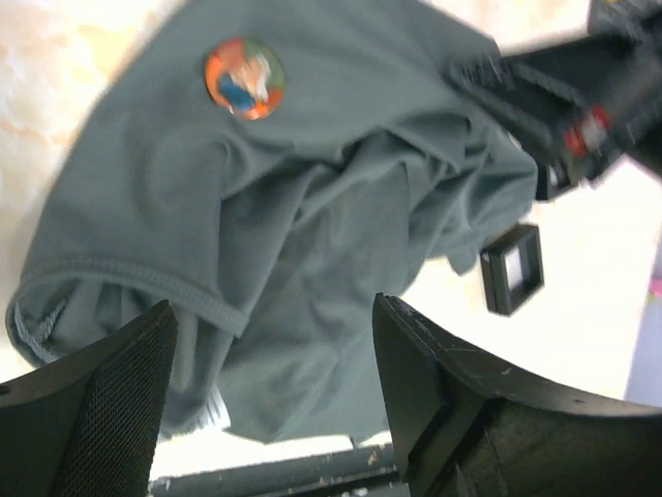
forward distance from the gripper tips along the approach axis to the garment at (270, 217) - 0.097 meters
